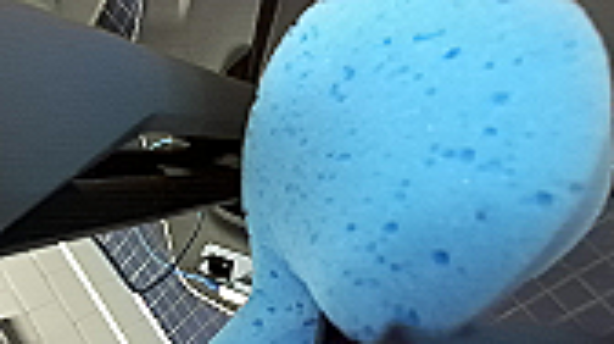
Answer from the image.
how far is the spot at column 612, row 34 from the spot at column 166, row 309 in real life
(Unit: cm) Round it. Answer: About 107 cm.
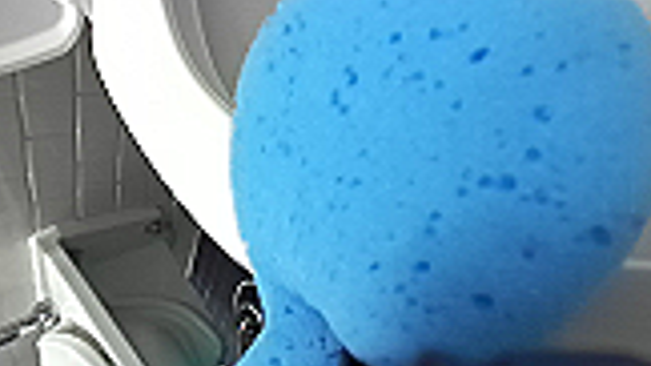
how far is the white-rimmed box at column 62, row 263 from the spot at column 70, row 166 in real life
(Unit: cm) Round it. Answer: About 20 cm.
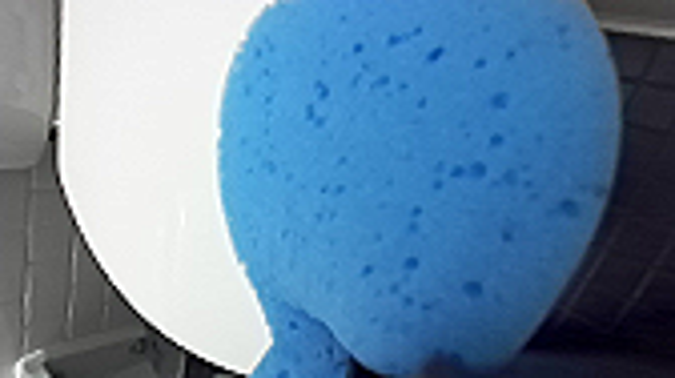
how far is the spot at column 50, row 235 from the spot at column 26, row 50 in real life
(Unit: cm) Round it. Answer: About 44 cm.
